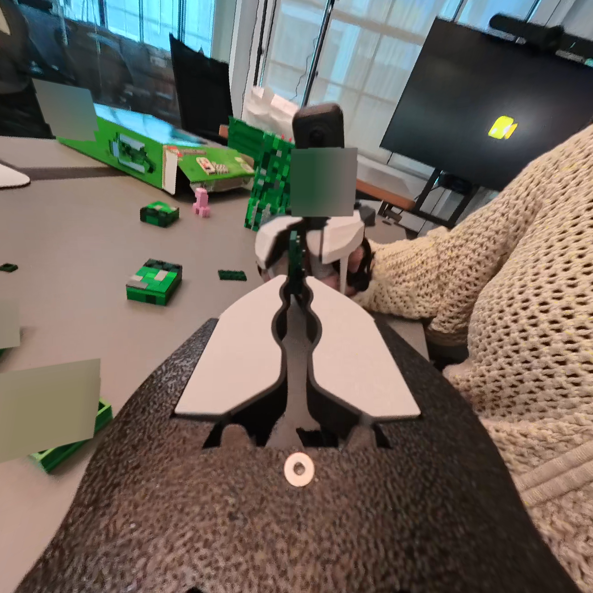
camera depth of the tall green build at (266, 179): 40 centimetres
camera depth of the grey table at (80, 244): 26 centimetres
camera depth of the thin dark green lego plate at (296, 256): 13 centimetres
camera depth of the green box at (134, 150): 43 centimetres
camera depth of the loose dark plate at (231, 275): 29 centimetres
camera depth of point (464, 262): 30 centimetres
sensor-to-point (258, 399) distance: 7 centimetres
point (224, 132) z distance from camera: 91 centimetres
